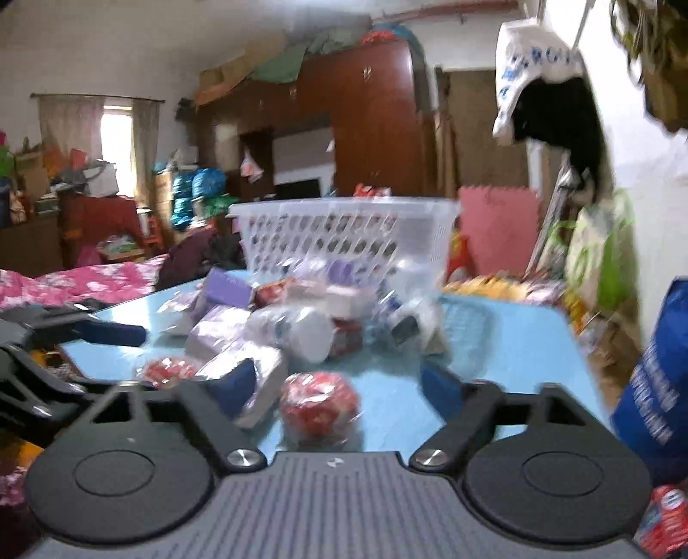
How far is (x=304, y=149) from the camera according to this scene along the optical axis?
322.1cm

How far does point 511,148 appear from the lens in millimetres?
2336

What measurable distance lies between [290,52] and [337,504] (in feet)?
11.183

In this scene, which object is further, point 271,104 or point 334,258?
point 271,104

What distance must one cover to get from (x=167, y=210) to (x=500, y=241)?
3.508m

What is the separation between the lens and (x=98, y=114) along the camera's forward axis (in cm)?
244.9

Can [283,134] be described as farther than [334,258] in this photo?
Yes

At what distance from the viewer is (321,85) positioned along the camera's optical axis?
247.2 centimetres

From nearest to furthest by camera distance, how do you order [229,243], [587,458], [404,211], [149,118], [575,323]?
[587,458] → [404,211] → [575,323] → [229,243] → [149,118]

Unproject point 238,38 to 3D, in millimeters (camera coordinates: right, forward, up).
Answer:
(-1215, 2790, 2964)

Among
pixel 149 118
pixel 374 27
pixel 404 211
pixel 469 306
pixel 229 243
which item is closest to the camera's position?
pixel 404 211

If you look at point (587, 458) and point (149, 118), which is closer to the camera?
point (587, 458)

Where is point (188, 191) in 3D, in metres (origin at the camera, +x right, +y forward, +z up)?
(-1.690, 3.173, 1.075)

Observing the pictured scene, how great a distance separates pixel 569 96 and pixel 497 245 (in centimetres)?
173.3

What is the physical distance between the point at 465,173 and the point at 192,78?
373.2 centimetres

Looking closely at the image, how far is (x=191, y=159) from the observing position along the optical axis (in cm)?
339.3

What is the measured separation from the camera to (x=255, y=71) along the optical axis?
269.9 cm

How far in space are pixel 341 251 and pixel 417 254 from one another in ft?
0.260

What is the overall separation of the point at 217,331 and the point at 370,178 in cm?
249.9

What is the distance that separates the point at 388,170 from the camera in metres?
2.435

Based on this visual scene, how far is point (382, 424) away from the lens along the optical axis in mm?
192

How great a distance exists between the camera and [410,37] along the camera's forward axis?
213.6cm

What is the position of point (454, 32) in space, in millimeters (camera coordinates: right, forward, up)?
(1094, 2212, 2471)
